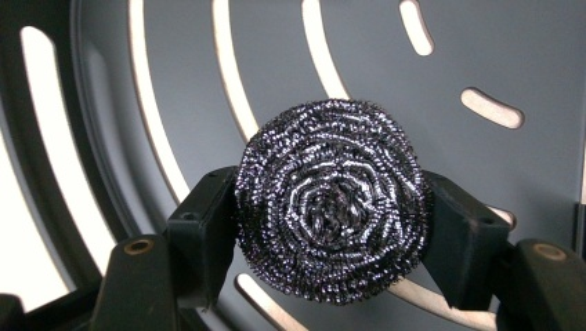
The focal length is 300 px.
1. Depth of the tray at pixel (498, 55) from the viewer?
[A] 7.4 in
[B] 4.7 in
B
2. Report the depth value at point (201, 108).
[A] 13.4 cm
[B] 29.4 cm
A
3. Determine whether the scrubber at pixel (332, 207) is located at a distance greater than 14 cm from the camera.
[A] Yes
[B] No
B
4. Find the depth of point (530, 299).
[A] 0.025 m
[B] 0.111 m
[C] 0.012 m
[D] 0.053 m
D
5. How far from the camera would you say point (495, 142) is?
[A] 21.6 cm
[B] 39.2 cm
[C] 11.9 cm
C
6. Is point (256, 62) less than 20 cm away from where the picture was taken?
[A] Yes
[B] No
A
